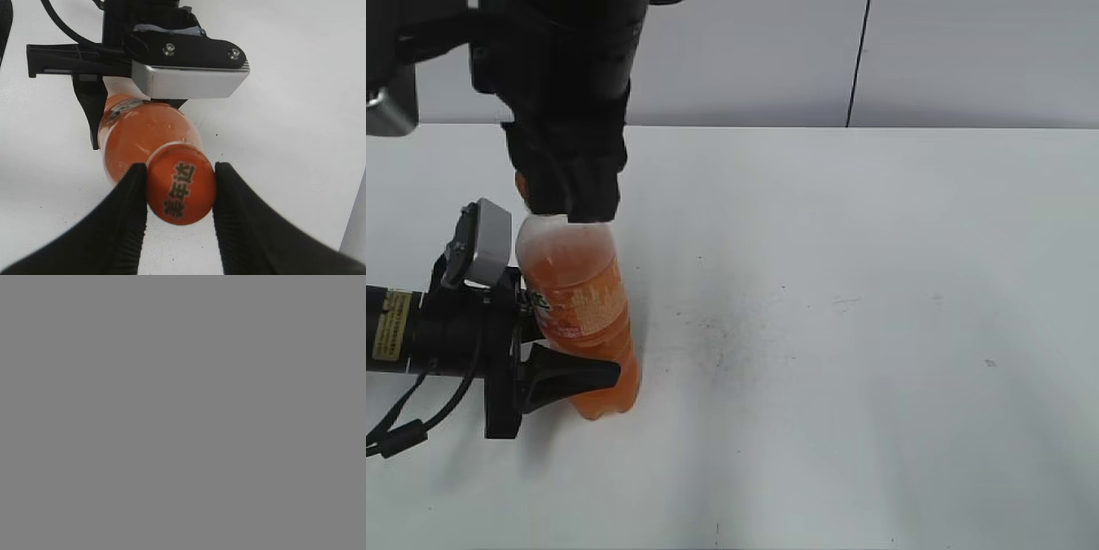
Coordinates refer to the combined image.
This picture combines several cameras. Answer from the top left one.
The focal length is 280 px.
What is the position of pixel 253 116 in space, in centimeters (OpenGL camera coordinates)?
(9.9, 1.6, -40.3)

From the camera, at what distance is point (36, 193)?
32.0 cm

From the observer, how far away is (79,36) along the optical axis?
20.0 centimetres

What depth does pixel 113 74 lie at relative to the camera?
0.22 meters

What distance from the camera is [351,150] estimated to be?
0.47 m

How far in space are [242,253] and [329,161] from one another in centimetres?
44.5

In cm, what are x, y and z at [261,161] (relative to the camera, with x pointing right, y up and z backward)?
(11.5, -5.1, -41.8)

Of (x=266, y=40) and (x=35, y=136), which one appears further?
(x=266, y=40)

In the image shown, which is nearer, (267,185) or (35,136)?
(35,136)

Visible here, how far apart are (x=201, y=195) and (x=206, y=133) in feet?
0.90

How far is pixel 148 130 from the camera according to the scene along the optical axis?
148 millimetres

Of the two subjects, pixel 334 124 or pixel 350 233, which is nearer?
pixel 334 124

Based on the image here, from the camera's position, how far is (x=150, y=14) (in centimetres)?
18.8

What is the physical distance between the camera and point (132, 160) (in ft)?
0.46

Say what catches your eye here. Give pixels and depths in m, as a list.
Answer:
- orange cap (181, 184): 0.110 m

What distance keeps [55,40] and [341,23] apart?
0.41 m

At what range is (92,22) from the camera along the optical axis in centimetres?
31.4

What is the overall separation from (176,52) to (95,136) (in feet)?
0.39
